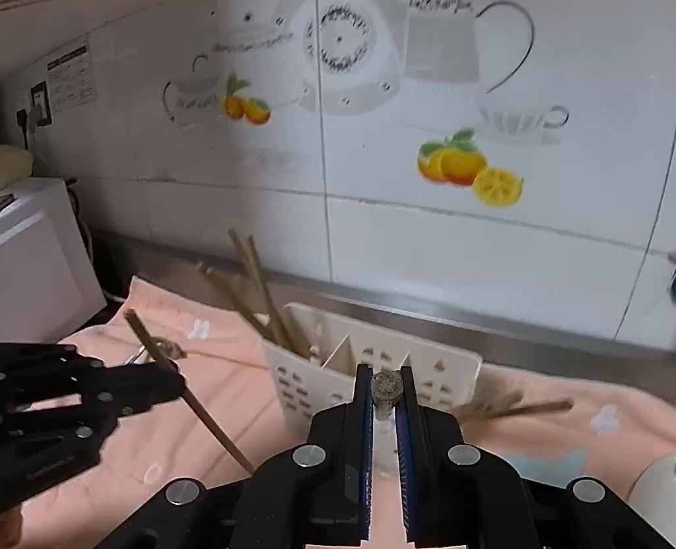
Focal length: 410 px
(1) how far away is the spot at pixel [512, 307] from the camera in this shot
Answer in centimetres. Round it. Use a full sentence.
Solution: The distance between the lens and the spot at pixel [512, 307] is 40 centimetres.
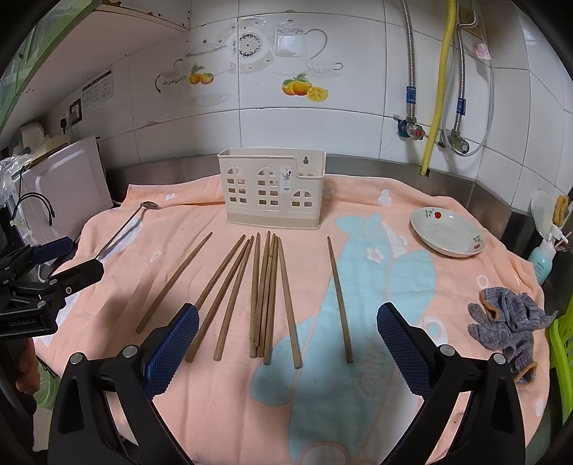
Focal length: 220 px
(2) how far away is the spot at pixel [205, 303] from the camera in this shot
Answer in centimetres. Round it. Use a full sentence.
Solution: The distance between the lens and the spot at pixel [205, 303] is 28 centimetres.
